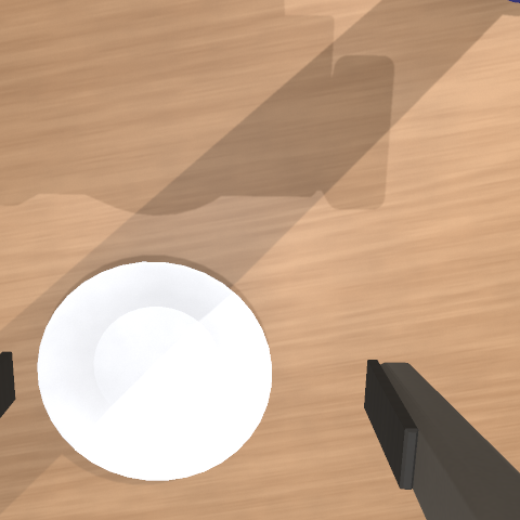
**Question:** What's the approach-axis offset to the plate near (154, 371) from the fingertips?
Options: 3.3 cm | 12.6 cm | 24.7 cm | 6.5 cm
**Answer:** 24.7 cm

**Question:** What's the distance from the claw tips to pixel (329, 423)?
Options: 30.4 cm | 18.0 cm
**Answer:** 30.4 cm

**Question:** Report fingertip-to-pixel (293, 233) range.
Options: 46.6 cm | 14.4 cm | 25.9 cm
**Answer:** 25.9 cm

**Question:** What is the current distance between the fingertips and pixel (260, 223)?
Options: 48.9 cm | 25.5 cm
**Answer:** 25.5 cm

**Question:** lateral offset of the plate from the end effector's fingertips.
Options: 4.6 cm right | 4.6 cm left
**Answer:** 4.6 cm left

